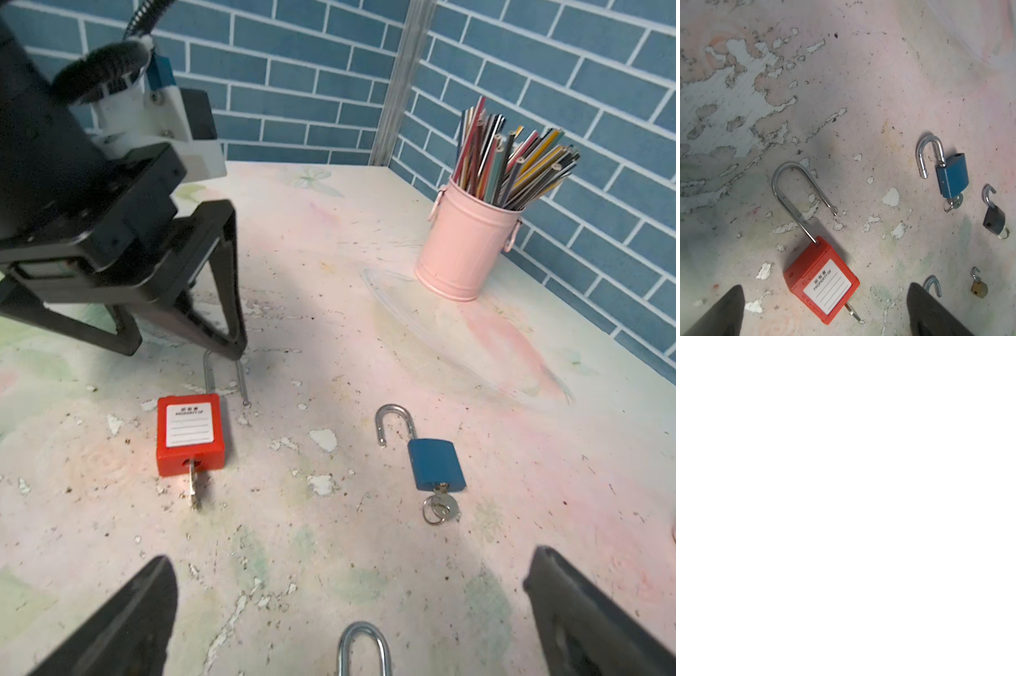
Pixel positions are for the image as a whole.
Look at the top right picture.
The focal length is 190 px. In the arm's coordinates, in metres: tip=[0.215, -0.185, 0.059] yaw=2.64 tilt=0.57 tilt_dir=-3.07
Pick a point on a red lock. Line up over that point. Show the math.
Red lock: pixel (821, 286)
Spot straight below the gripper: (787, 245)
Gap right in the picture: about 0.017 m
Gap up in the picture: about -0.025 m
Picture right, in the arm's axes = (cos(yaw), sin(yaw)) = (cos(2.64), sin(2.64)) = (-0.877, 0.481)
Picture up, in the arm's axes = (-sin(yaw), cos(yaw)) = (-0.481, -0.877)
Move = gap right * picture right + gap up * picture up = 0.017 * (-0.877, 0.481) + (-0.025) * (-0.481, -0.877) = (-0.003, 0.030) m
New position = tip + move = (0.215, -0.185) + (-0.003, 0.030) = (0.212, -0.155) m
Length of the move = sqrt((-0.003)^2 + 0.030^2) = 0.030 m
Lined up to begin with (within 0.02 m)? 0.030 >= 0.02, so no
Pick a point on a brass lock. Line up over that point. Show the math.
Brass lock: pixel (979, 286)
Spot straight below the gripper: (787, 245)
Gap right in the picture: about 0.272 m
Gap up in the picture: about -0.114 m
Picture right, in the arm's axes = (cos(yaw), sin(yaw)) = (cos(2.64), sin(2.64)) = (-0.877, 0.481)
Picture up, in the arm's axes = (-sin(yaw), cos(yaw)) = (-0.481, -0.877)
Move = gap right * picture right + gap up * picture up = 0.272 * (-0.877, 0.481) + (-0.114) * (-0.481, -0.877) = (-0.184, 0.231) m
New position = tip + move = (0.215, -0.185) + (-0.184, 0.231) = (0.031, 0.046) m
Length of the move = sqrt((-0.184)^2 + 0.231^2) = 0.295 m
Lined up to begin with (within 0.02 m)? 0.295 >= 0.02, so no
